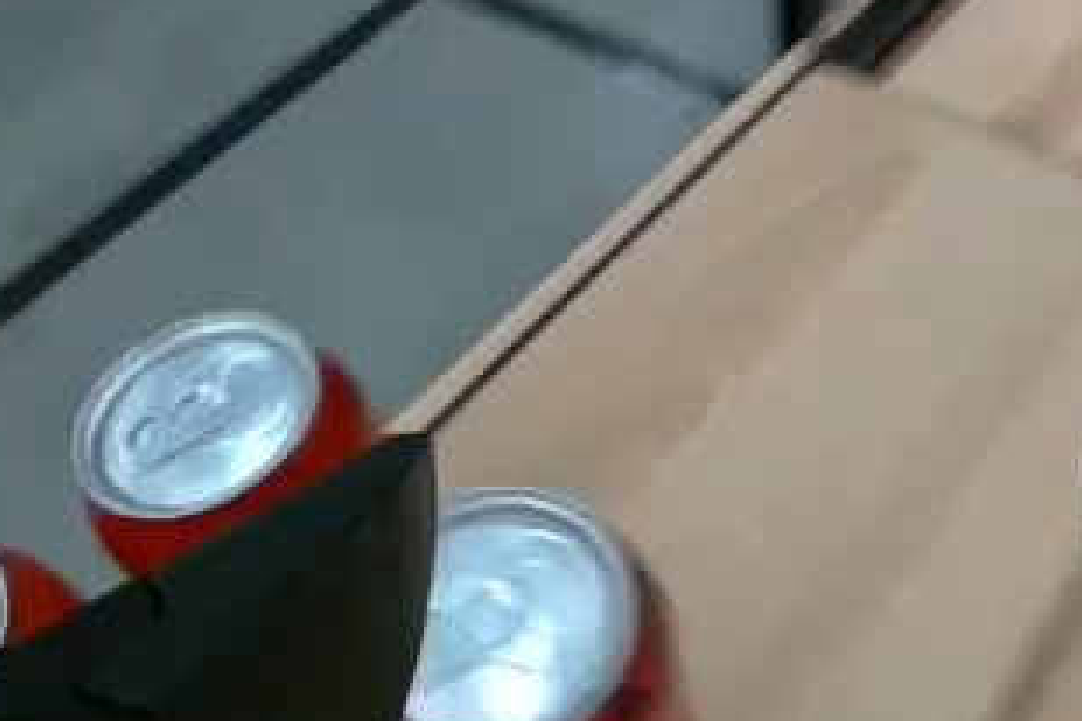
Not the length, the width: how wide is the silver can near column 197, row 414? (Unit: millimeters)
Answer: 54 mm
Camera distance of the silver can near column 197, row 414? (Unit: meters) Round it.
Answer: 0.24 m
